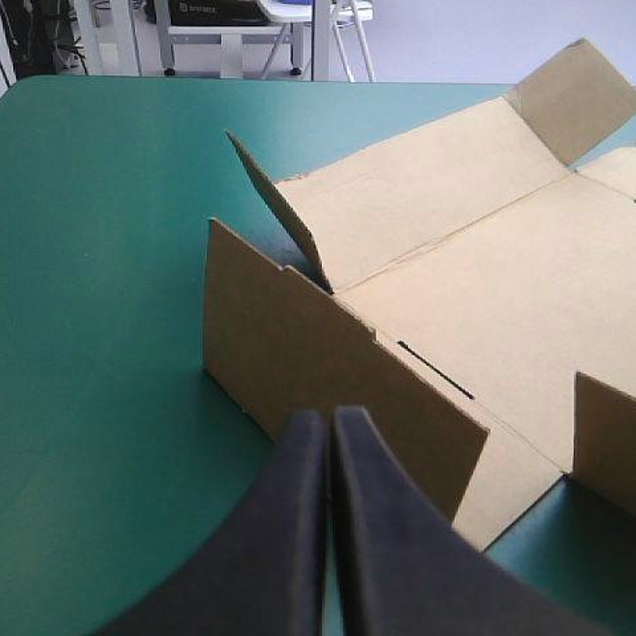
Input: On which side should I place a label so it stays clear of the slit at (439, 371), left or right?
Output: left
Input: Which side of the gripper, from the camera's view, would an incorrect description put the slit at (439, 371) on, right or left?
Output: left
